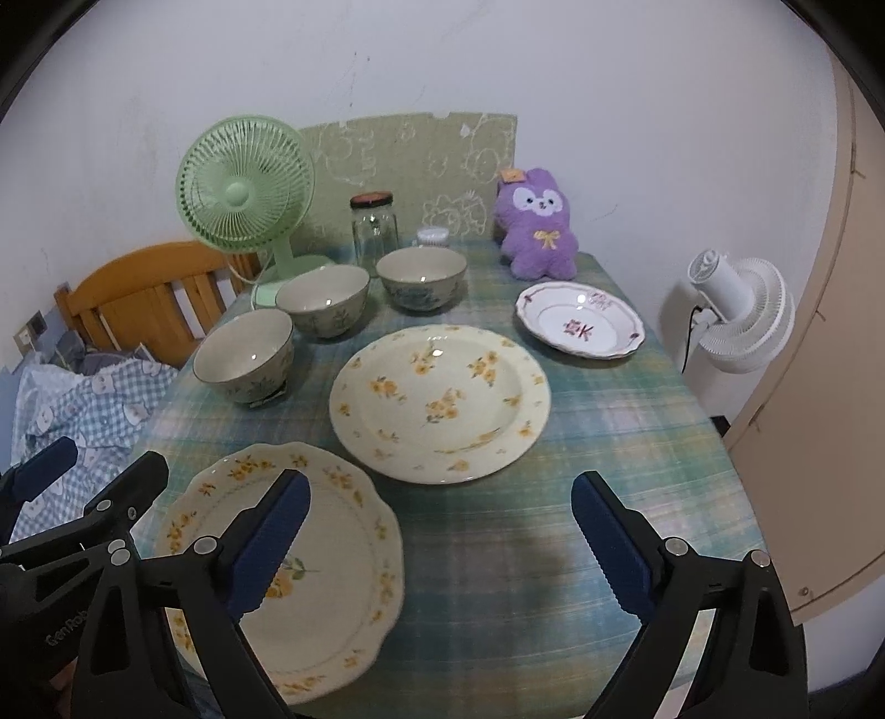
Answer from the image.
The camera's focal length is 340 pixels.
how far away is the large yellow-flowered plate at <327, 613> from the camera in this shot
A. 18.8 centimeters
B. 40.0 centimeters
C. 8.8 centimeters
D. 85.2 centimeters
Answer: A
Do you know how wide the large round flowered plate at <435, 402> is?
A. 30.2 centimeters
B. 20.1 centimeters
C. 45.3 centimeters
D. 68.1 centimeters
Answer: B
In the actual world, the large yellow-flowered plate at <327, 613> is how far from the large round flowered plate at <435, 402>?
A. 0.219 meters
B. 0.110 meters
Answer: A
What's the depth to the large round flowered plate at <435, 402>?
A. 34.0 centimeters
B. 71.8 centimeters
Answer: A
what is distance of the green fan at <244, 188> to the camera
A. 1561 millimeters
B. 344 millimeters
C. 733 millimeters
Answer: B
